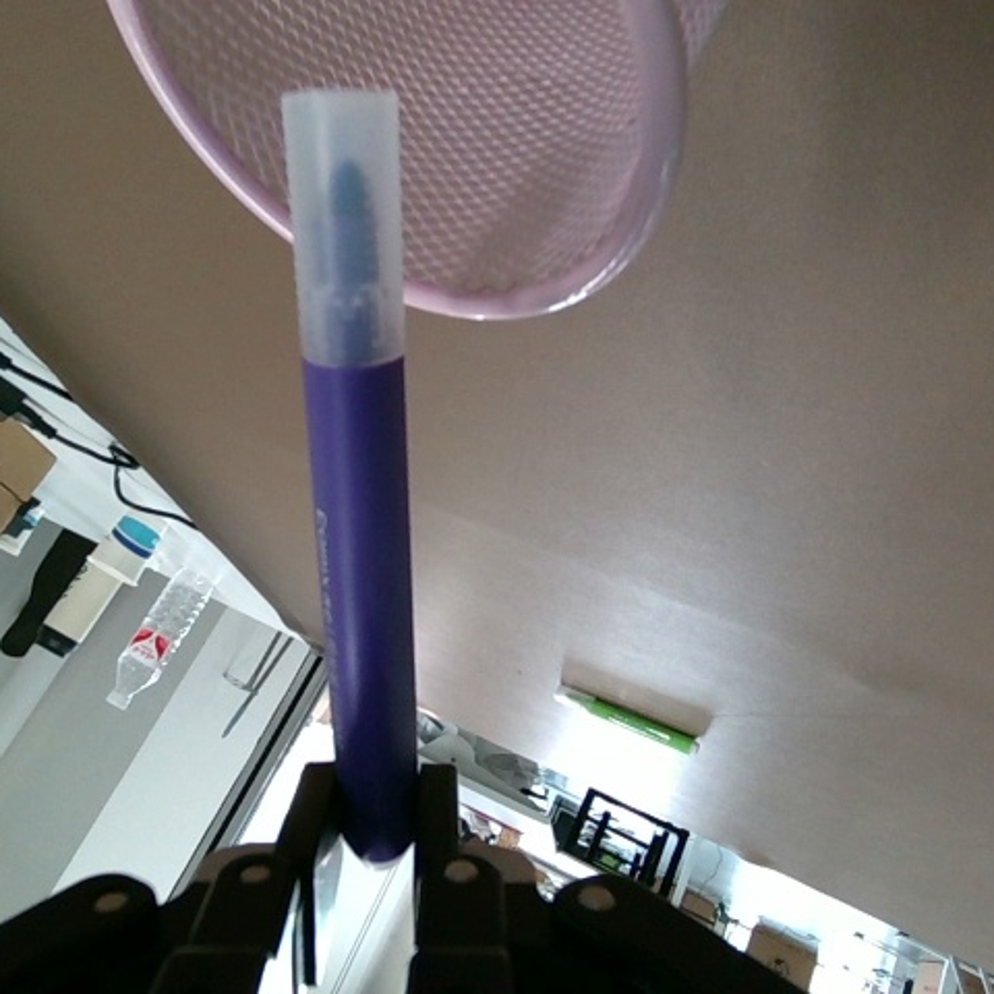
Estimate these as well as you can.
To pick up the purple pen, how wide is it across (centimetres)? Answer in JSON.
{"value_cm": 1.5}

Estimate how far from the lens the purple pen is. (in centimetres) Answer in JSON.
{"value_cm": 12.8}

